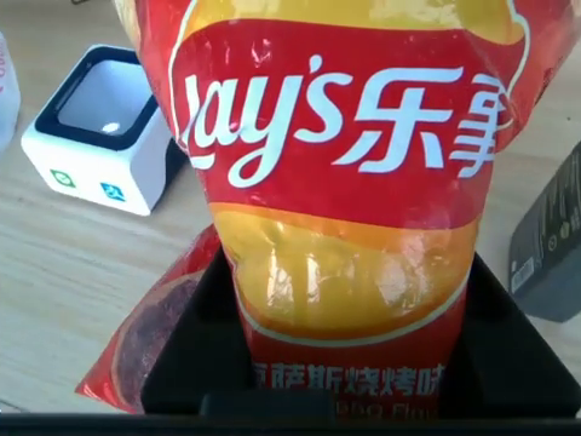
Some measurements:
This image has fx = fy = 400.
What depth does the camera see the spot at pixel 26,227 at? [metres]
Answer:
Its depth is about 0.327 m.
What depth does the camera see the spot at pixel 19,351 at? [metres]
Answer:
Its depth is about 0.275 m.
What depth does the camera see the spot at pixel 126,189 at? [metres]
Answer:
Its depth is about 0.296 m.
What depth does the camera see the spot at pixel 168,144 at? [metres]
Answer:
Its depth is about 0.310 m.
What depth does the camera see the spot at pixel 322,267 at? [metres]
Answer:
Its depth is about 0.068 m.
